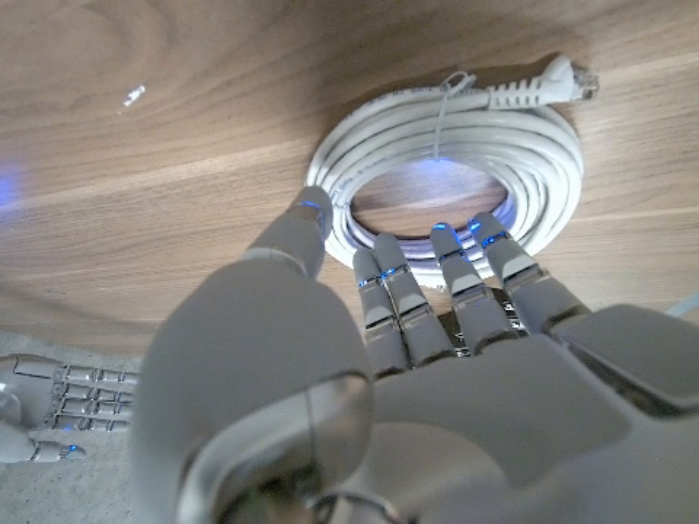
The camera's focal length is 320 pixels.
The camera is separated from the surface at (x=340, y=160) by 16.2 cm.
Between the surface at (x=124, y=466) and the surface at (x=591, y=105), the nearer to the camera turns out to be the surface at (x=591, y=105).
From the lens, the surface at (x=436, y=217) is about 22.7 cm away.
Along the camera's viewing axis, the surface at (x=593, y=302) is 33.5 cm out.
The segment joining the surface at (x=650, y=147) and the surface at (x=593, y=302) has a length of 22.3 cm.
